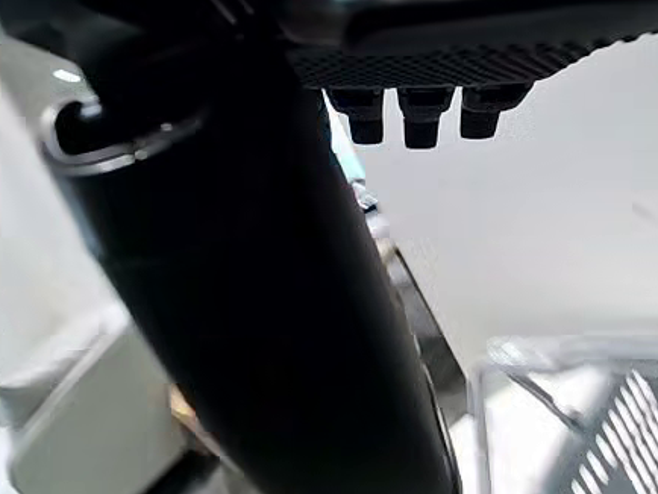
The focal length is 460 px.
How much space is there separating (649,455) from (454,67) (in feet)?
1.324

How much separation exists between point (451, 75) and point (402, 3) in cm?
2.1

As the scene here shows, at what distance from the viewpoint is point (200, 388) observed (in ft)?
0.225

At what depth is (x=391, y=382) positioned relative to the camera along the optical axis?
0.075 meters

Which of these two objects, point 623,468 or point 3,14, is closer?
point 3,14

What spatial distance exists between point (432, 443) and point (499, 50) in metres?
0.070

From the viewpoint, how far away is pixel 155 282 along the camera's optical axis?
0.061m

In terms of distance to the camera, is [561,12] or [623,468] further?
[623,468]

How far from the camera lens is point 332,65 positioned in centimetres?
6.5

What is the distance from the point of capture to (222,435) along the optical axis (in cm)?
7.2

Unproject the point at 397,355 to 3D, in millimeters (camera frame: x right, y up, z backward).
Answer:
(12, -18, -76)

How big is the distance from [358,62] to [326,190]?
0.062 feet

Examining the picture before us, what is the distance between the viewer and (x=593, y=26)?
0.180 ft

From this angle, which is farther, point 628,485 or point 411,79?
point 628,485

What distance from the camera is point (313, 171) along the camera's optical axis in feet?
0.207

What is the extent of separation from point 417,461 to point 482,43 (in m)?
0.071

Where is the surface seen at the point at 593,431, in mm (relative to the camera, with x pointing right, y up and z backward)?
(191, -134, -317)

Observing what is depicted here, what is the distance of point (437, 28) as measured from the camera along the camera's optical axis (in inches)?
2.20

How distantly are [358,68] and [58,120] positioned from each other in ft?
0.126

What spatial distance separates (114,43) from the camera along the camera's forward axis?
0.055m

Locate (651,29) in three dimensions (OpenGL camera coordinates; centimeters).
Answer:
(4.5, 3.0, -5.7)
